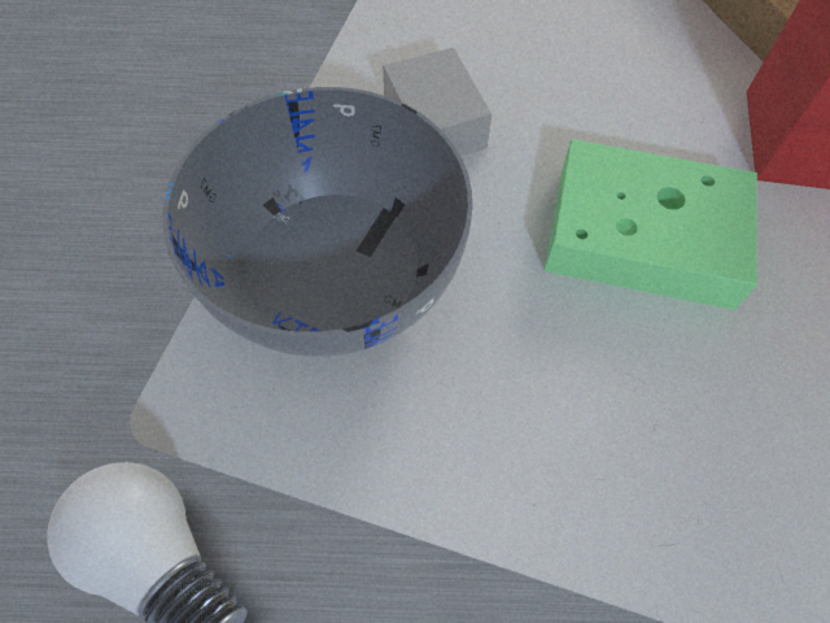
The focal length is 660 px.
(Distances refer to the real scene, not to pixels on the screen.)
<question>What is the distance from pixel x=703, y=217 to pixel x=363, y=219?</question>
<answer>Roughly 155mm</answer>
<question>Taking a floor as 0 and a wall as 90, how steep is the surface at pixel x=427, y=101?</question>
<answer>Roughly 0 degrees</answer>
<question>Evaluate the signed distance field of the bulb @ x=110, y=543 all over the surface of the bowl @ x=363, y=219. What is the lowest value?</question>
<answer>Roughly 57mm</answer>
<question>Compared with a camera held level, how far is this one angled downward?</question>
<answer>Roughly 62 degrees</answer>
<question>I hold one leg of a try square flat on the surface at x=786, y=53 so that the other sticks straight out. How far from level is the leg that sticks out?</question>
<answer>Roughly 0 degrees</answer>
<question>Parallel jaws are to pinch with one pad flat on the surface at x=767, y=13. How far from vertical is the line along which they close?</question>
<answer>Roughly 89 degrees</answer>
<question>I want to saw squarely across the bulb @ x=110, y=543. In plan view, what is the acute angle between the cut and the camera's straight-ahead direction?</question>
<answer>Roughly 42 degrees</answer>
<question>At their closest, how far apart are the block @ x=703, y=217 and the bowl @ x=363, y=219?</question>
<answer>Roughly 43mm</answer>
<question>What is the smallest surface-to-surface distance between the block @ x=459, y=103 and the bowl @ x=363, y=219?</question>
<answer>Roughly 18mm</answer>
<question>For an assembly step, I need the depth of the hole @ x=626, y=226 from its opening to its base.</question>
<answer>Roughly 4mm</answer>
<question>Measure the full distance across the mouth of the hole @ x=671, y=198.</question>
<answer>Roughly 13mm</answer>
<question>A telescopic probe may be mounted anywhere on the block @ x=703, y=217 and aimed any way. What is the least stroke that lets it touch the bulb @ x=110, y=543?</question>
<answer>Roughly 183mm</answer>
